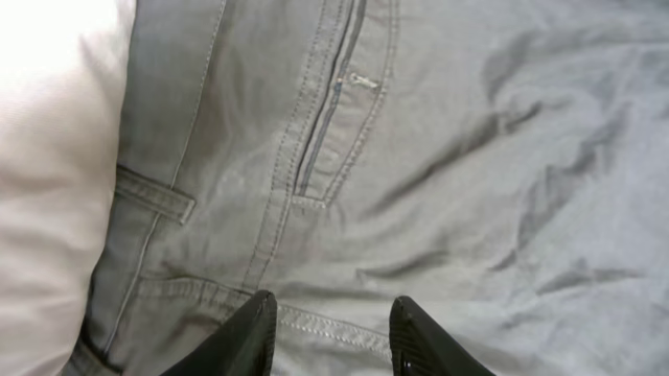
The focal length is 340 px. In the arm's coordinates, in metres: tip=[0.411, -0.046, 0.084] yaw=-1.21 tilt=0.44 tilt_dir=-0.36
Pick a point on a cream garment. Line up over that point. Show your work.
Cream garment: at (66, 36)
Where the gripper would land: (281, 229)
Error right in the picture ≈ -0.079 m
Error up in the picture ≈ 0.083 m
Picture right, in the arm's axes = (cos(yaw), sin(yaw)) = (cos(-1.21), sin(-1.21)) = (0.353, -0.936)
Picture up, in the arm's axes = (-sin(yaw), cos(yaw)) = (0.936, 0.353)
Move = error right × picture right + error up × picture up = -0.079 × (0.353, -0.936) + 0.083 × (0.936, 0.353) = (0.050, 0.103) m
New position = tip + move = (0.411, -0.046) + (0.050, 0.103) = (0.461, 0.057) m
Length of the move = √(0.050² + 0.103²) = 0.114 m
Lined up before the move (within 0.02 m)? 0.114 ≥ 0.02, so no
